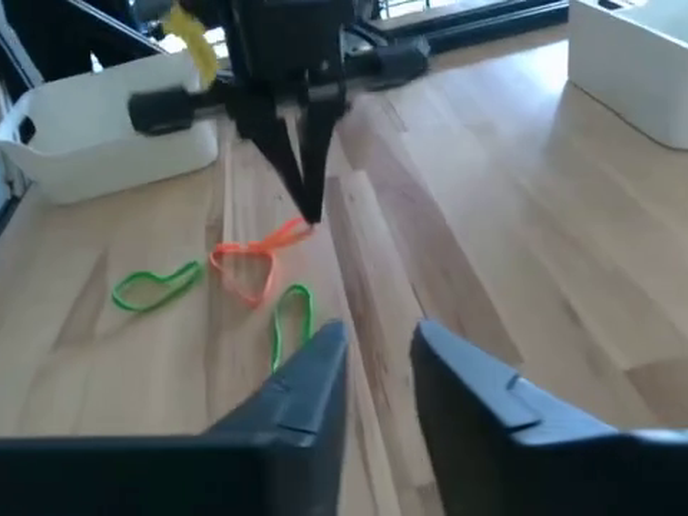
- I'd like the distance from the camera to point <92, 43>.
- Estimated at 0.53 m.
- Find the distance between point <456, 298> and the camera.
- Estimated at 0.30 m.
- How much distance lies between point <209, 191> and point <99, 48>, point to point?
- Best guess: 0.26 m.
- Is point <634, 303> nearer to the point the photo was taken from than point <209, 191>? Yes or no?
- yes
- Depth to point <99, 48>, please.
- The depth is 0.53 m.
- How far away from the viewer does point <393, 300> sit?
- The camera is 0.31 m from point <393, 300>.
